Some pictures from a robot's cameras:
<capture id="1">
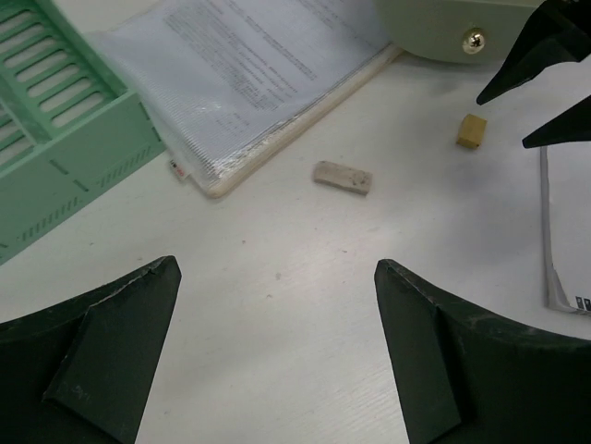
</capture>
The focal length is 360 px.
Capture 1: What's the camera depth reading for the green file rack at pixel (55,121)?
around 36.5 cm

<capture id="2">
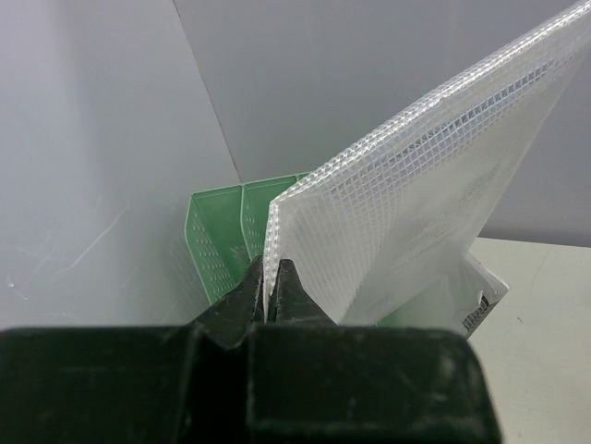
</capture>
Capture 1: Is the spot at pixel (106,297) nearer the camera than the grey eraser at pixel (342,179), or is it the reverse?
the spot at pixel (106,297)

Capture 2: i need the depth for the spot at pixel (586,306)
around 58.7 cm

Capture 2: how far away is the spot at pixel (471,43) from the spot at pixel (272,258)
around 48.8 cm

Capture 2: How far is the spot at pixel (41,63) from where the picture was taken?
around 34.2 cm

